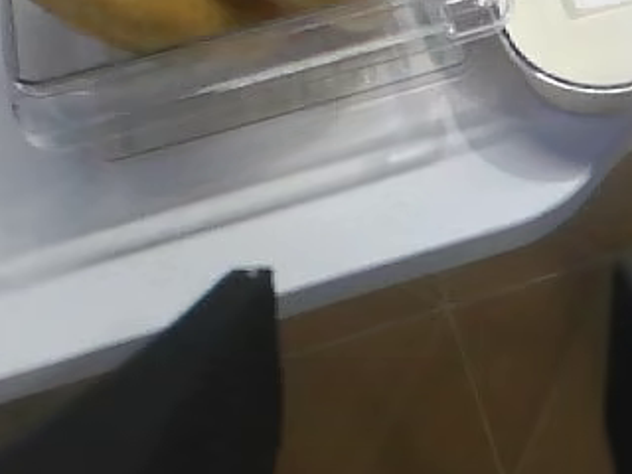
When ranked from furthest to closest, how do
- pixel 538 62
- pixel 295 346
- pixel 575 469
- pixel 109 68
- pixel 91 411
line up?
1. pixel 295 346
2. pixel 575 469
3. pixel 538 62
4. pixel 109 68
5. pixel 91 411

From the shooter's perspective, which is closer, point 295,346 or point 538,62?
point 538,62

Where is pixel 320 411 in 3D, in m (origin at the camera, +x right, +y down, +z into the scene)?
(0.007, 0.189, 1.083)

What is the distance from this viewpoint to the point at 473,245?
0.285m

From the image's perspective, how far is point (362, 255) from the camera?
0.280 m

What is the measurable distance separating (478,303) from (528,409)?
0.132 m

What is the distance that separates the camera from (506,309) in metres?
1.105

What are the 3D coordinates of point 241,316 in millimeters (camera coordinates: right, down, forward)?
(-8, 8, 104)

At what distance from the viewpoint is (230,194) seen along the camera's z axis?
0.293 metres

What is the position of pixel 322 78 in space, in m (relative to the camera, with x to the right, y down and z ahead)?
(0.002, -0.045, 0.274)

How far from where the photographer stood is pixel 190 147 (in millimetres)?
302

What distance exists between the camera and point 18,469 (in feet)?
0.255

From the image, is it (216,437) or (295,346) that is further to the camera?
(295,346)

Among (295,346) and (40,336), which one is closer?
(40,336)

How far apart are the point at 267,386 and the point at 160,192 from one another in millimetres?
187

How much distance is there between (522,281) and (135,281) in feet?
2.891

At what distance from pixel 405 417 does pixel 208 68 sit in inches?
33.71

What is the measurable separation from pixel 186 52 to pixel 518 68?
108 millimetres

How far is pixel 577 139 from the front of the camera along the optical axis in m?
0.287

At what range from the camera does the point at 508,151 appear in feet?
0.947

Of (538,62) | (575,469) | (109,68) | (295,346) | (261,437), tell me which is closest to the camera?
(261,437)

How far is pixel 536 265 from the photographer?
1.122 metres

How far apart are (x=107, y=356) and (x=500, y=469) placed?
819 mm
